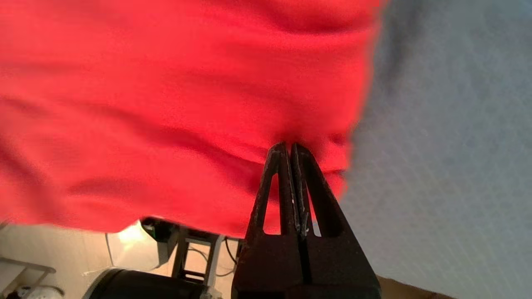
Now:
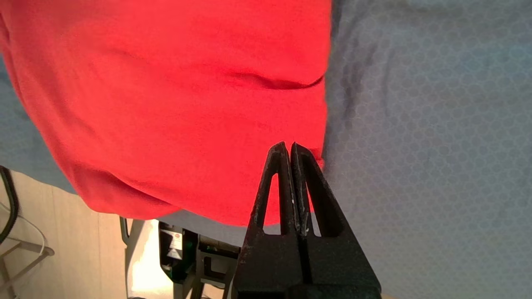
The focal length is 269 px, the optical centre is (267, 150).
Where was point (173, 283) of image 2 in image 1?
[156, 242]
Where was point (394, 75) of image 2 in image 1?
[480, 11]
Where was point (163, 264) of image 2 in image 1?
[144, 224]
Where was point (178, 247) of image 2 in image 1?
hidden
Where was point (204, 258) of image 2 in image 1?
hidden
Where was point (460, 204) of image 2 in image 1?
[522, 199]
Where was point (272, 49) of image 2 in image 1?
out of view
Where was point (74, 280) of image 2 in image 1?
[55, 237]
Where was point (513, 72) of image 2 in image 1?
out of view
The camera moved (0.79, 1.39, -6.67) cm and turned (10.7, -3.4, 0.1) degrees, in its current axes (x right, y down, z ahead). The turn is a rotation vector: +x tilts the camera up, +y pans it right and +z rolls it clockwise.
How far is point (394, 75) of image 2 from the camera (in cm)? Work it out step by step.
Match in image 1: (480, 11)
Lens distortion: small
Without the rotation = (480, 11) rotated by (-10.7, 3.4, -0.1) degrees = (489, 64)
Shift in x = 489 - 394 = 95 px
Pixels from centre = 489 - 267 = 222 px
Depth = (focal length * move right - pixels from centre * move ahead) / shift = (269 * 0.79 - 222 * (-6.67)) / 95 = (212.51 - (-1480.74)) / 95 = 1693.25 / 95 = 17.8 cm
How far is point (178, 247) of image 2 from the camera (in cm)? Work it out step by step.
Match in image 1: hidden, so can't triangulate
Depth by eye: about 78.3 cm
